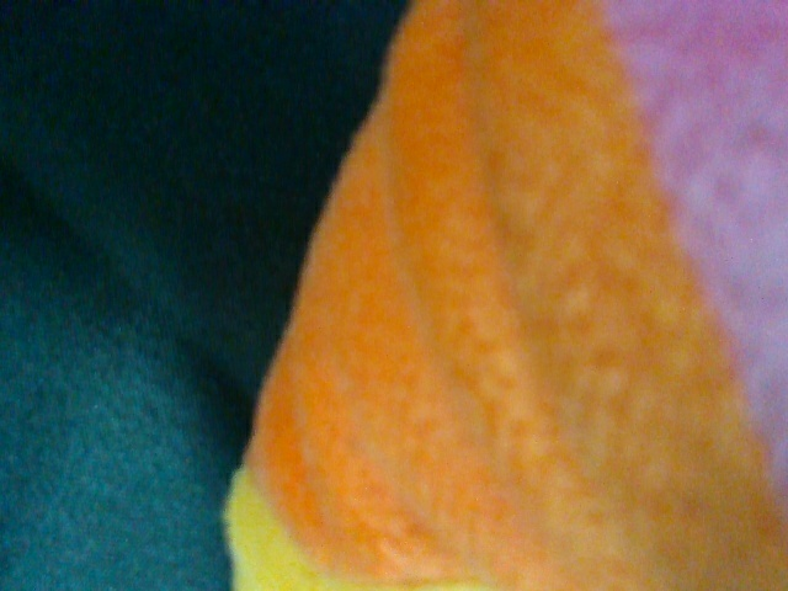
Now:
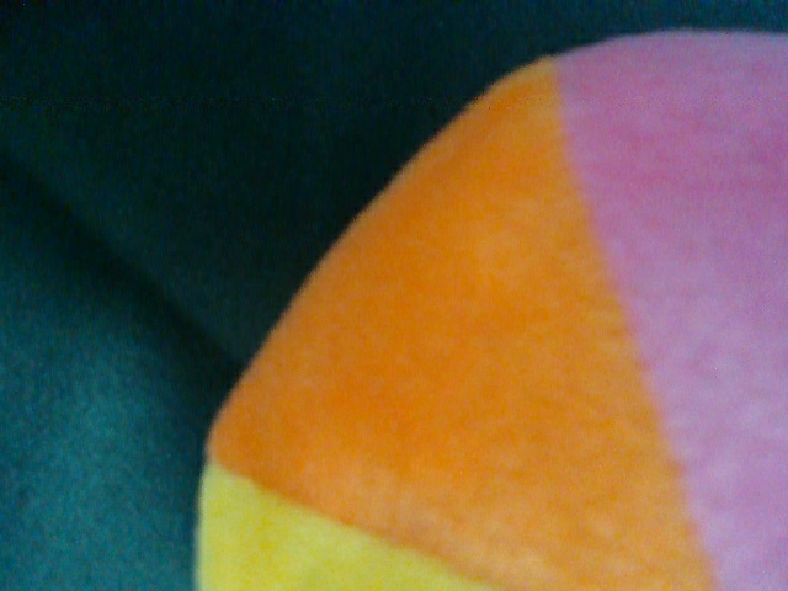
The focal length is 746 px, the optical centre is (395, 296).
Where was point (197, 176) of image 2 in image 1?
[219, 185]
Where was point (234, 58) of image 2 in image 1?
[265, 45]
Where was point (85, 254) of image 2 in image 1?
[84, 275]
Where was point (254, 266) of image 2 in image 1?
[284, 293]
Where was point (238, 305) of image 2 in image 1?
[264, 339]
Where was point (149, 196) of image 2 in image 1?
[161, 207]
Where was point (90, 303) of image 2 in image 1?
[88, 333]
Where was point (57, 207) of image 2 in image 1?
[51, 218]
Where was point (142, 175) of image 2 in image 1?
[153, 182]
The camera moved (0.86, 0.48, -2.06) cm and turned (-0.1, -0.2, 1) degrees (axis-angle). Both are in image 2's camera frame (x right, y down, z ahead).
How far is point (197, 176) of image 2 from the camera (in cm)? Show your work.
Same point in image 1: (219, 185)
Lens distortion: small
With the camera's turn undone = (219, 185) rotated by (0.1, 0.2, -1) degrees = (220, 187)
Disparity in x = 220 - 197 = 23 px
Pixels from centre = 220 - 395 = -175 px
Depth = (focal length × move right - pixels from centre × move ahead) / disparity = (746 × 0.86 - (-175) × (-2.06)) / 23 = (641.56 - 360.5) / 23 = 281.06 / 23 = 12.2 cm
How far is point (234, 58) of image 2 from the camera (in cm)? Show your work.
Same point in image 1: (265, 45)
Lens distortion: small
With the camera's turn undone = (265, 45) rotated by (0.1, 0.2, -1) degrees = (263, 46)
Disparity in x = 263 - 234 = 29 px
Pixels from centre = 263 - 395 = -132 px
Depth = (focal length × move right - pixels from centre × move ahead) / disparity = (746 × 0.86 - (-132) × (-2.06)) / 29 = (641.56 - 271.92) / 29 = 369.64 / 29 = 12.7 cm
